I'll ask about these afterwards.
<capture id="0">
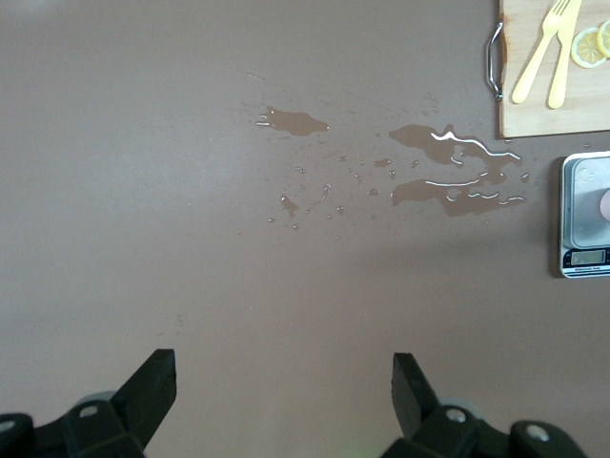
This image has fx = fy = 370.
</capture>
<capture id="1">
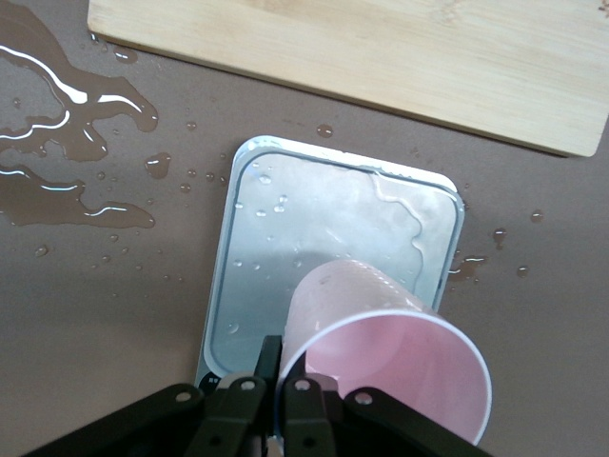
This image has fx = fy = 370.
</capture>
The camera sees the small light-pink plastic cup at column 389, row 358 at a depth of 194 millimetres.
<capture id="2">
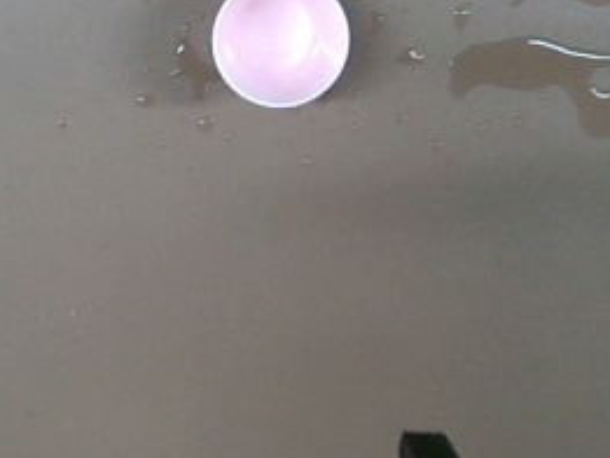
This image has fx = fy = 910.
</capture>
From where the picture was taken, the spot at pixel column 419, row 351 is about 661 millimetres away.
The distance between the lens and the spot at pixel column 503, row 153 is 628 millimetres.
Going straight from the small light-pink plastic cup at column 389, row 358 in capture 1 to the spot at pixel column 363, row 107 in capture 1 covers 157 millimetres.
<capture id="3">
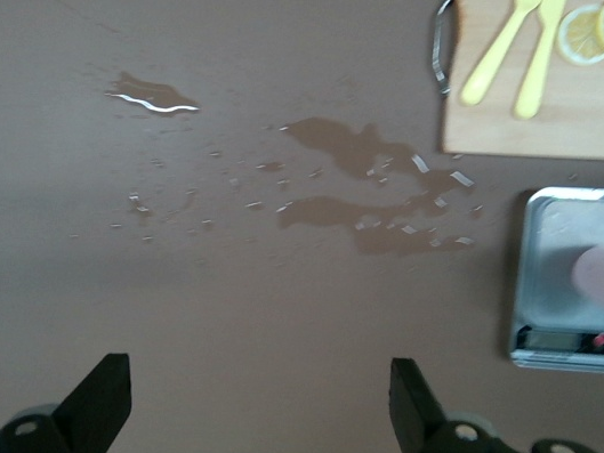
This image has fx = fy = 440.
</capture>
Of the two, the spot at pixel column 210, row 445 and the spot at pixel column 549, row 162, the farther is the spot at pixel column 210, row 445.
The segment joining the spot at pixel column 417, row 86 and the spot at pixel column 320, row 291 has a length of 259 millimetres.
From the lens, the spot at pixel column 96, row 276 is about 549 millimetres away.
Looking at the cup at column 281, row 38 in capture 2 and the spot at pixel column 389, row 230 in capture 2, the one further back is the spot at pixel column 389, row 230 in capture 2.
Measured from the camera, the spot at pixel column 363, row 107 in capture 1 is 243 millimetres away.
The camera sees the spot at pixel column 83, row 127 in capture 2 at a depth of 590 millimetres.
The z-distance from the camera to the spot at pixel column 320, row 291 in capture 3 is 534 millimetres.
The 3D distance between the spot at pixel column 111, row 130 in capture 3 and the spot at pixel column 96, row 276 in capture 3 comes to 183 millimetres.
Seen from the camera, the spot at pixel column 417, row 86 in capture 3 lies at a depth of 484 millimetres.
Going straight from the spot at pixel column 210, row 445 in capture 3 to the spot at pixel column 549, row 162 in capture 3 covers 539 millimetres.
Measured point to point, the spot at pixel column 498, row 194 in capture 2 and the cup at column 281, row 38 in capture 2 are 198 millimetres apart.
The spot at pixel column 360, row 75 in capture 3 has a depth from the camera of 486 millimetres.
